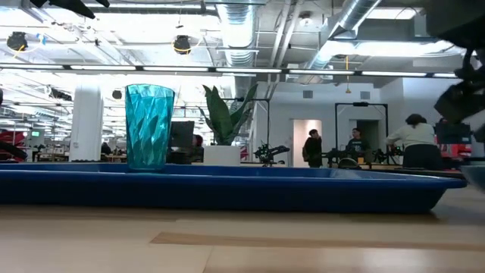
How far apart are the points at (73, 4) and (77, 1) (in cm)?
1.7
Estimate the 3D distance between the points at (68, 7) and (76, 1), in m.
0.02
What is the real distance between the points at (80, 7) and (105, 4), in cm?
6.5
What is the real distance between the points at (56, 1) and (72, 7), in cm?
2.7
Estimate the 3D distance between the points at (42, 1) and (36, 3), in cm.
1.7
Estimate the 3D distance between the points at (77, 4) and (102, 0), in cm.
6.8
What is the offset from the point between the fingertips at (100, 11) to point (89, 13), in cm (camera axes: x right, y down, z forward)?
-2.7, 0.0, 0.6
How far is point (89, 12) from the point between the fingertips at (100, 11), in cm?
2.8
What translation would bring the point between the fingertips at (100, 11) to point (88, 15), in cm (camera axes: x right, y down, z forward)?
-2.8, 0.7, 0.2
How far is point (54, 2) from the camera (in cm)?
50.4
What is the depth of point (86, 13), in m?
0.54
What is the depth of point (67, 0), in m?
0.52
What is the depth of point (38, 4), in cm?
50.9
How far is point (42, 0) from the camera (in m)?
0.50
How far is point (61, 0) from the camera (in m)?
0.51
